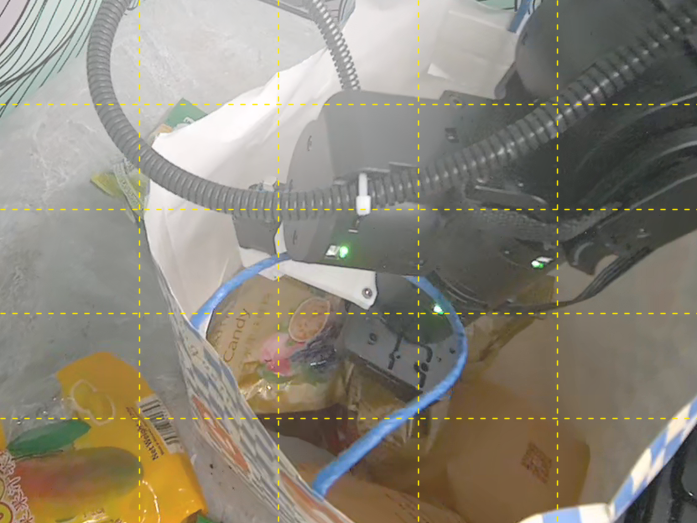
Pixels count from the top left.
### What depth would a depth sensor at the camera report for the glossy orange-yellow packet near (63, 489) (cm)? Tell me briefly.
Roughly 35.3 centimeters from the viewpoint.

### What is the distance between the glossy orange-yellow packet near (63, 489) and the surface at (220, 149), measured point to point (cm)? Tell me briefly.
23.8 centimeters or so.

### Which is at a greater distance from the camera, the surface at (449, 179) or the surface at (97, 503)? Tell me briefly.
The surface at (97, 503) sits farther back.

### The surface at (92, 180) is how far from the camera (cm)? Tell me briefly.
Depth: 54.4 centimeters.

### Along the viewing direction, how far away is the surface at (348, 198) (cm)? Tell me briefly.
Estimated at 20.6 centimeters.

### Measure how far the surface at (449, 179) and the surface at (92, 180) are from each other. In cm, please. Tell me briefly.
Roughly 45.7 centimeters.

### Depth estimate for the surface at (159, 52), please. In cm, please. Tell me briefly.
The surface at (159, 52) sits about 70.6 centimeters away.

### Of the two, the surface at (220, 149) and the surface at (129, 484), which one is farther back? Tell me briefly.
The surface at (129, 484), by depth.

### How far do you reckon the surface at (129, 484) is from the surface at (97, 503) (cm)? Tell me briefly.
Roughly 2.3 centimeters in a straight line.

